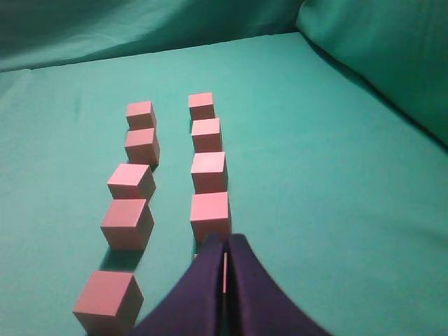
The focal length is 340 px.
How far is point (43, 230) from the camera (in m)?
0.307
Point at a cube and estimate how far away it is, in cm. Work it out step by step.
Pixel: (109, 302)
Endpoints: (81, 292), (137, 314)
Apparent span = √((137 − 81)² + (314 − 292)²) = 60 px
Physical span ≈ 3.9 cm
Distance = focal length × physical span ÷ apparent span = 340 × 3.9 ÷ 60 = 22.1 cm
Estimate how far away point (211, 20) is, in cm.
67.1
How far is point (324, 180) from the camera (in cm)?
32.0
